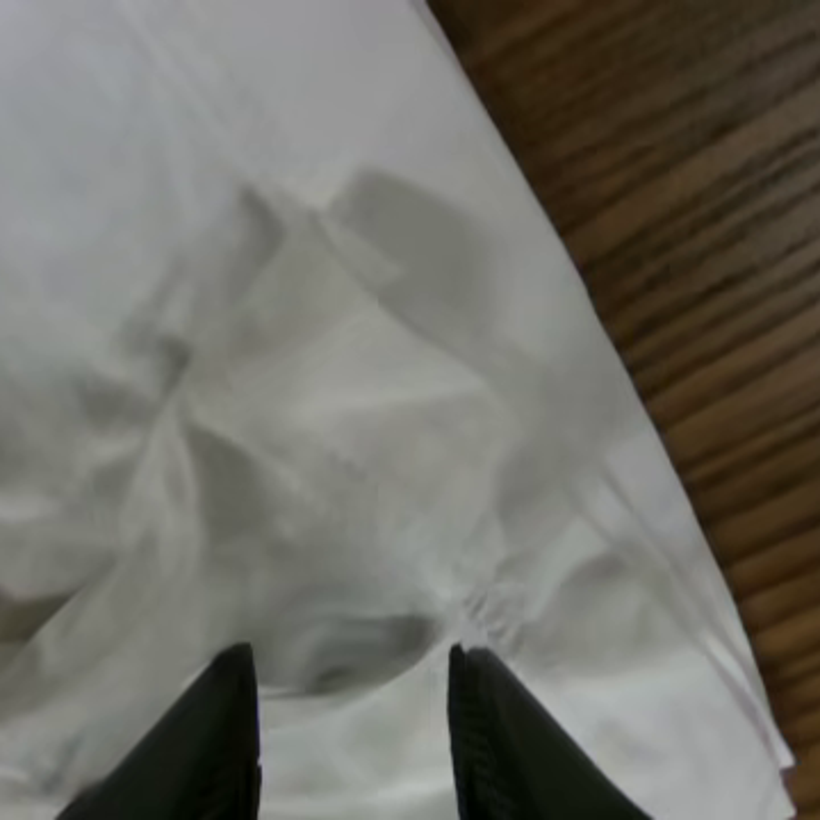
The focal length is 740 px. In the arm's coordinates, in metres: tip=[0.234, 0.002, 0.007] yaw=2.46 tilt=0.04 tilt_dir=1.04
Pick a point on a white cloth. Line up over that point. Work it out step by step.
White cloth: pixel (142, 386)
Going straight down, the gripper lands at: (370, 594)
Error right in the picture ≈ -0.030 m
Error up in the picture ≈ 0.032 m
Picture right, in the arm's axes = (cos(yaw), sin(yaw)) = (cos(2.46), sin(2.46)) = (-0.777, 0.630)
Picture up, in the arm's axes = (-sin(yaw), cos(yaw)) = (-0.630, -0.777)
Move = error right * picture right + error up * picture up = -0.030 * (-0.777, 0.630) + 0.032 * (-0.630, -0.777) = (0.003, -0.044) m
Goal = tip + move = (0.234, 0.002) + (0.003, -0.044) = (0.237, -0.042) m
Length of the move = sqrt(0.003^2 + (-0.044)^2) = 0.044 m
Lined up already (within 0.02 m)? 0.044 >= 0.02, so no
